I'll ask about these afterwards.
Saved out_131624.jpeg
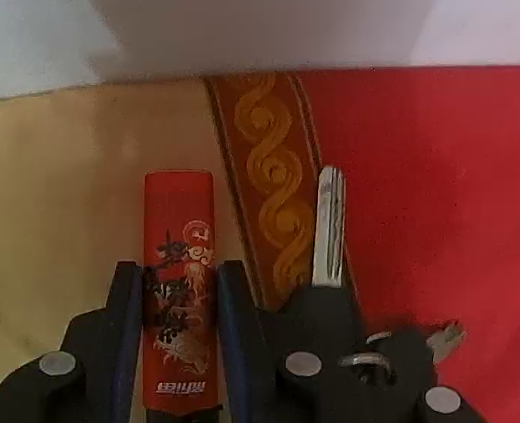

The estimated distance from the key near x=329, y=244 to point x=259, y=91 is 5 centimetres.
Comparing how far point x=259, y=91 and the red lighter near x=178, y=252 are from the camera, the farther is point x=259, y=91.
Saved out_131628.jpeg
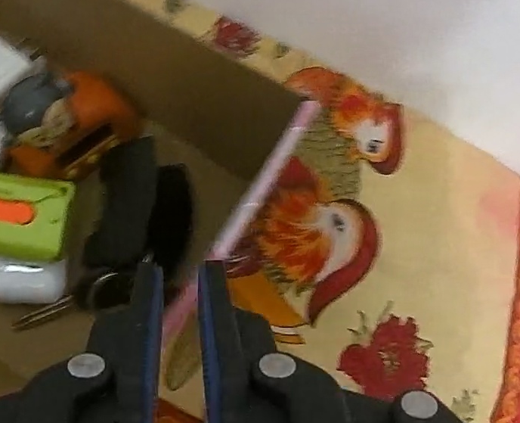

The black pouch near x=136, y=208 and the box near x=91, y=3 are 10 centimetres apart.
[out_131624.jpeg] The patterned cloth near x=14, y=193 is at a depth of 12 centimetres.
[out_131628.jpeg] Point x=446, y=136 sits 32 centimetres from the camera.
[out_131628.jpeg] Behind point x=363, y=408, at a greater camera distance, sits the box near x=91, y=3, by 12 centimetres.
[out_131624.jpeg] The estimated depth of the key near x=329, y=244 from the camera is 13 centimetres.
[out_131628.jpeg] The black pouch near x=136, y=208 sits 22 centimetres from the camera.
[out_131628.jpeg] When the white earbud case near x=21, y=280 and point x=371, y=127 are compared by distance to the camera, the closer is the white earbud case near x=21, y=280.
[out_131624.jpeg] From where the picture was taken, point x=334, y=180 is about 13 centimetres away.
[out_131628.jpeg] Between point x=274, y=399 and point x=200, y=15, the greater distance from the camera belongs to point x=200, y=15.
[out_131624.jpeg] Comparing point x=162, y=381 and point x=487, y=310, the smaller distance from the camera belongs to point x=162, y=381.
